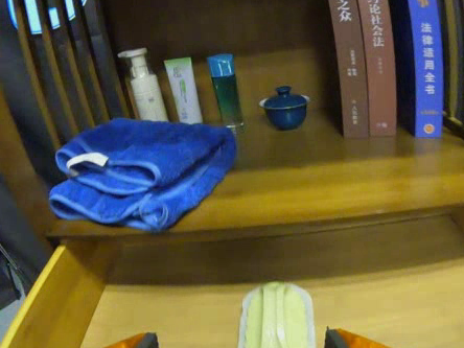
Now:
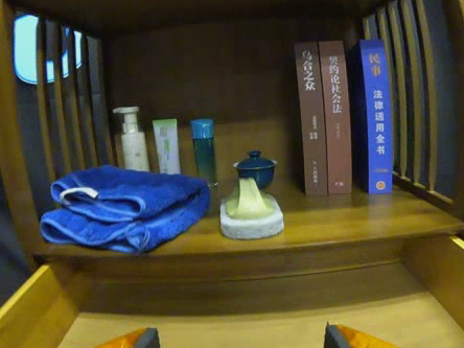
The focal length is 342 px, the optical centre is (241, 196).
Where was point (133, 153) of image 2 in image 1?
[146, 98]
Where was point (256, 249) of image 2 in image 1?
[288, 221]
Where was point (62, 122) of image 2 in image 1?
[59, 80]
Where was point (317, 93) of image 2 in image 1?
[354, 24]
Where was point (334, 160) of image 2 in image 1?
[376, 99]
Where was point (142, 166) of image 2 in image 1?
[158, 113]
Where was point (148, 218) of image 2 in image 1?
[166, 187]
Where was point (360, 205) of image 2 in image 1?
[405, 154]
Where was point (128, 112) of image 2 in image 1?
[134, 55]
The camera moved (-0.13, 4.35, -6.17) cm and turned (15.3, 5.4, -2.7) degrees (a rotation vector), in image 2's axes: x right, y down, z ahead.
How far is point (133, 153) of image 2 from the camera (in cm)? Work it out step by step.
Same point in image 1: (146, 98)
Lens distortion: too large to triangulate
Depth ≈ 57.6 cm
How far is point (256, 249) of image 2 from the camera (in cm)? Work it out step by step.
Same point in image 1: (288, 221)
Lens distortion: too large to triangulate
Depth ≈ 34.9 cm
